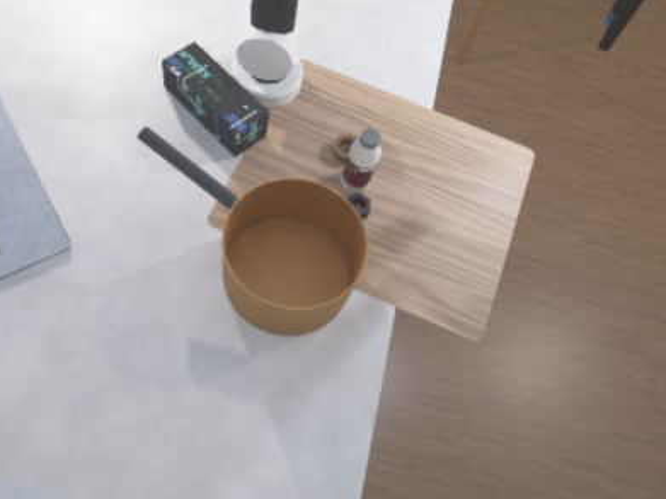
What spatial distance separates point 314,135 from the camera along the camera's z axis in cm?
111.0

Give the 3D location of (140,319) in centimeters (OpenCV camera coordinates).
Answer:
(-27.5, 9.9, 92.2)

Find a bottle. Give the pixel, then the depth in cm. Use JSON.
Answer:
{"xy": [361, 160], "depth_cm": 99.3}

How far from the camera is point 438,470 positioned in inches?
68.94

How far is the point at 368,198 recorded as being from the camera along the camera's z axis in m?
1.047

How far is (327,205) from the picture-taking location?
3.166 feet

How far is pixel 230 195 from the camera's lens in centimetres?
89.9

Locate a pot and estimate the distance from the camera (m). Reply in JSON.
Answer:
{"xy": [281, 247], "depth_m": 1.002}

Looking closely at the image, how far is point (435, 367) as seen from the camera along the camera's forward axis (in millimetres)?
1873

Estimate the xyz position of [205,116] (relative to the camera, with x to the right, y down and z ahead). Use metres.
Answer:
(-0.210, -0.218, 1.051)

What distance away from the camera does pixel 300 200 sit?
0.977 meters

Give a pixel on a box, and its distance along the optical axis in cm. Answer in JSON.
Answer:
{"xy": [215, 97], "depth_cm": 102.6}

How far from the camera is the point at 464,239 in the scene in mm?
1067
